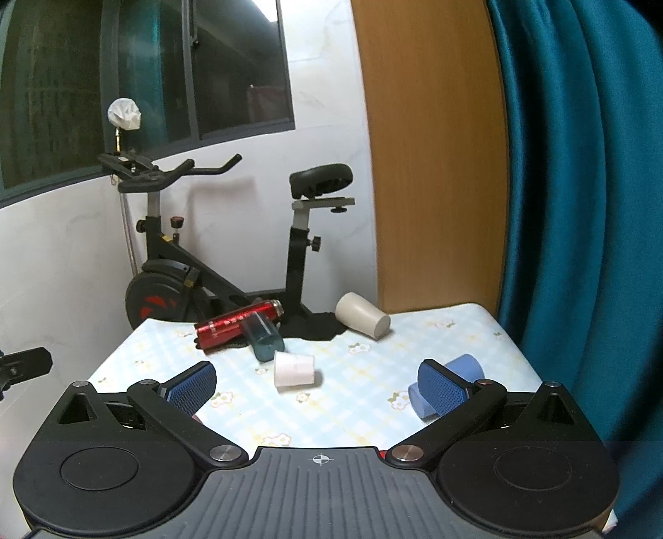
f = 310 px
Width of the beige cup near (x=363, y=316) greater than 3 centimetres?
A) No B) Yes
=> B
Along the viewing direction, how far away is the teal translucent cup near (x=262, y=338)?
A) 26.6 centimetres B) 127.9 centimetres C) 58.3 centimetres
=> C
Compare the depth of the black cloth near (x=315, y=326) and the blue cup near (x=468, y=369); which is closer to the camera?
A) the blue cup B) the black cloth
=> A
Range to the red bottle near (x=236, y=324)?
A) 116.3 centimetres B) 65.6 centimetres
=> B
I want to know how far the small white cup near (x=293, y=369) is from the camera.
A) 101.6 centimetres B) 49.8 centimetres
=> B
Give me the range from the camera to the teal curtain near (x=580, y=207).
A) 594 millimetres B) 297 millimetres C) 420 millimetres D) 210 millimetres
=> C
